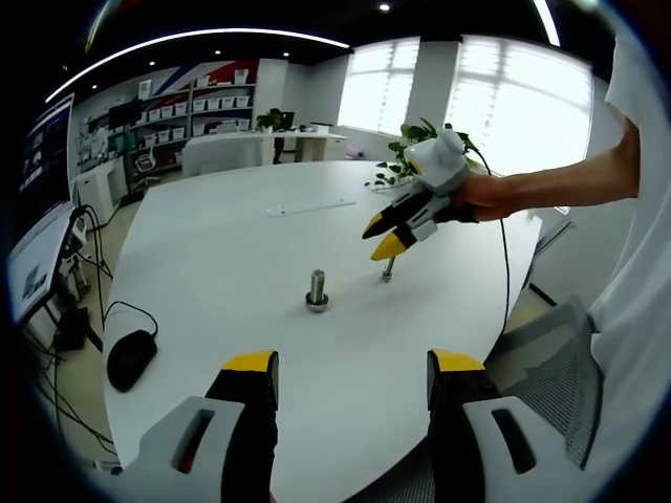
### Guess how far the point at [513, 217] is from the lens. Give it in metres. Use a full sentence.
The distance from the camera to the point at [513, 217] is 1.11 m.

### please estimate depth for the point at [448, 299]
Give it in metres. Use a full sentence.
The distance between the lens and the point at [448, 299] is 0.41 m.

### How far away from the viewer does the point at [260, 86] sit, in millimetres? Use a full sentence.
In camera coordinates, the point at [260, 86] has a depth of 3376 mm.

